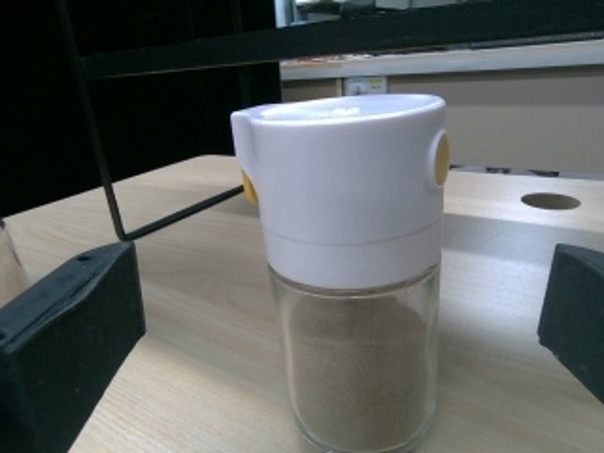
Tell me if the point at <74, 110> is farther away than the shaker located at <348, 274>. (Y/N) Y
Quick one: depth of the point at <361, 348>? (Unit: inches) 5.3 inches
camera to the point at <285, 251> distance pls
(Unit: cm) 12.8 centimetres
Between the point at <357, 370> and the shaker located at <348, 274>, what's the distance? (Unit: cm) 3.8 centimetres
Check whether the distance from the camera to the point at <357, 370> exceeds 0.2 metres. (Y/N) N
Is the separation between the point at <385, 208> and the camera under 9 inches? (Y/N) Y
